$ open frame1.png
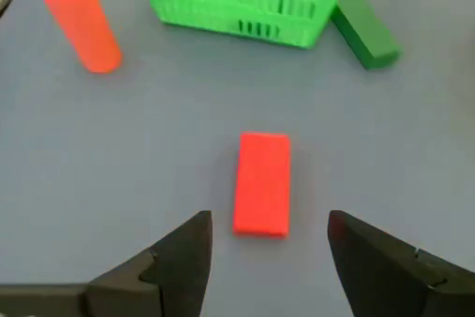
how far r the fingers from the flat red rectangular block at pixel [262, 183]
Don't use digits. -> Six centimetres.
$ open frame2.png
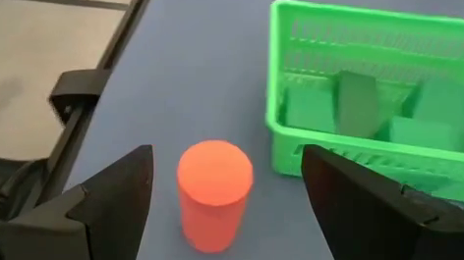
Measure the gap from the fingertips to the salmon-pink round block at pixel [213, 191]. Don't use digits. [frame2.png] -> Two centimetres.
